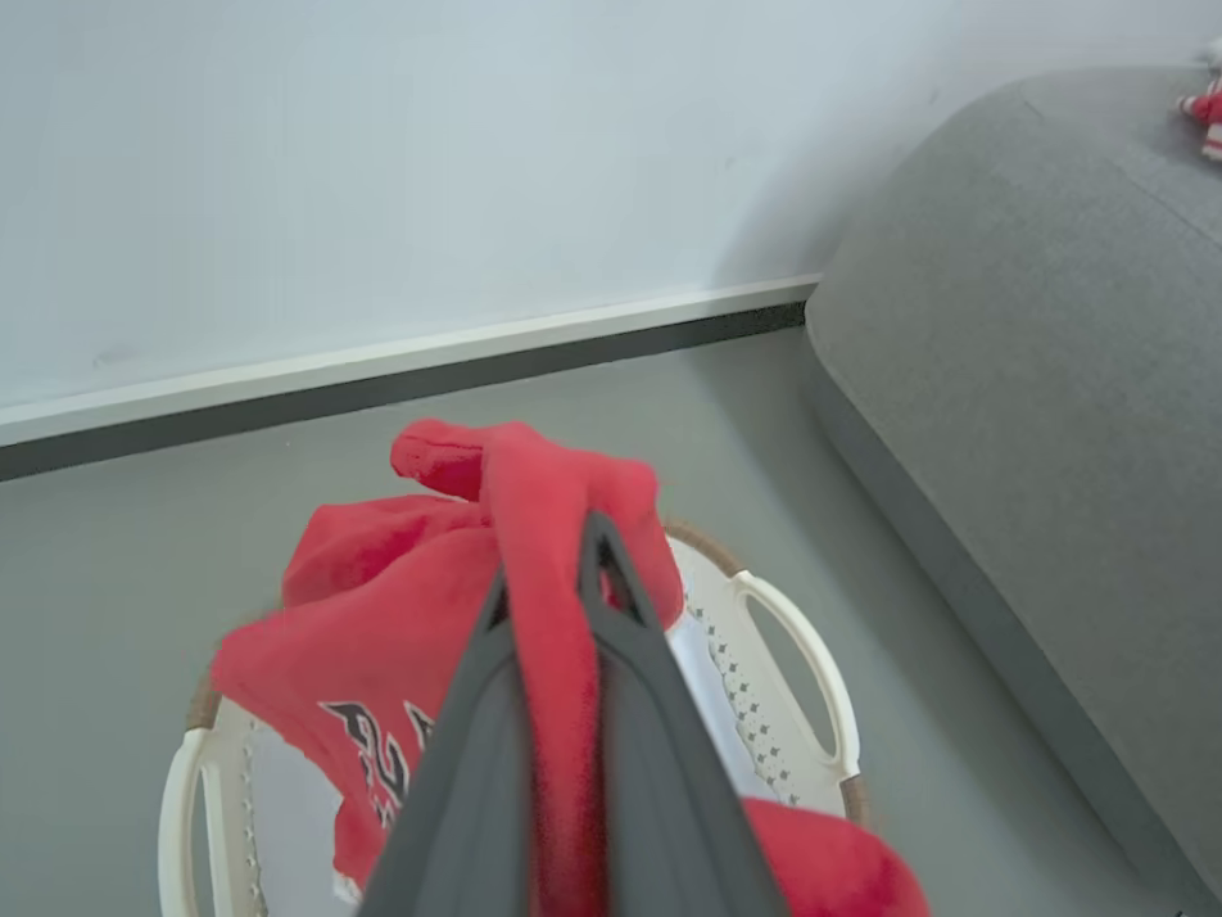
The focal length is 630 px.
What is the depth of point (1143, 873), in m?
0.410
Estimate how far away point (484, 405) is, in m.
0.600
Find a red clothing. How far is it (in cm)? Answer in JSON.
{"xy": [353, 696], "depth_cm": 12.8}
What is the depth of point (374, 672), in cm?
12.2
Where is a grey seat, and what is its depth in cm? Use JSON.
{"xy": [1090, 308], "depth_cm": 34.4}
